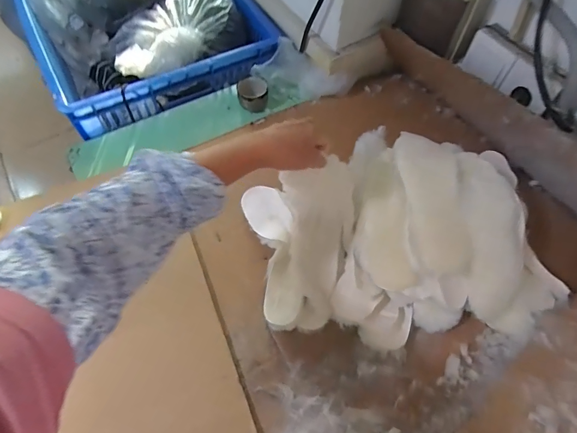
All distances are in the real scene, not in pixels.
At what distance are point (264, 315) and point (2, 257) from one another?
35.2cm

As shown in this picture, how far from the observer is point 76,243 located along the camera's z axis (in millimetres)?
287

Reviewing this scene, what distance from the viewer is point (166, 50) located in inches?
30.55

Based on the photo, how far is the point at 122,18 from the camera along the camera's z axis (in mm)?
905

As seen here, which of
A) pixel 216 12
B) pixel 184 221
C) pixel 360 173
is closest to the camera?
pixel 184 221

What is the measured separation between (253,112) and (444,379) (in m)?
0.589

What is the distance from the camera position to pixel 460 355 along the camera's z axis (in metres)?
0.515

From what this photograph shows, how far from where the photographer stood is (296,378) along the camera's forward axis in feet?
1.671

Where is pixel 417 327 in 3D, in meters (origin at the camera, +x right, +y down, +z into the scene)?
(0.187, 0.161, 0.537)

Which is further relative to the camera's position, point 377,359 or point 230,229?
point 230,229

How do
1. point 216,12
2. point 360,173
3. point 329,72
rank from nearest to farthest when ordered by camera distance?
point 360,173 → point 329,72 → point 216,12

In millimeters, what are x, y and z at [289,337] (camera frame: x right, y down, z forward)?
(1, 175, 536)

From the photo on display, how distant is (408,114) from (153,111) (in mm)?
534

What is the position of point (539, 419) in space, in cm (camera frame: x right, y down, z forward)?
(28.9, 23.4, 42.7)

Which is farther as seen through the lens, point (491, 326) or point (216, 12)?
point (216, 12)

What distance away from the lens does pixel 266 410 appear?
0.487m

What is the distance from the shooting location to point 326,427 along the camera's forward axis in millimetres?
472

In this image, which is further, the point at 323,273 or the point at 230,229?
the point at 230,229

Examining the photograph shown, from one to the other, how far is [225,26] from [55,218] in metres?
0.685

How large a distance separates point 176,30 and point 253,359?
677 millimetres

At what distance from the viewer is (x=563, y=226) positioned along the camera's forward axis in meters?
0.642

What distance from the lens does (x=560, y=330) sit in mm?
500

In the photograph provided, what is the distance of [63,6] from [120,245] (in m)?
0.914
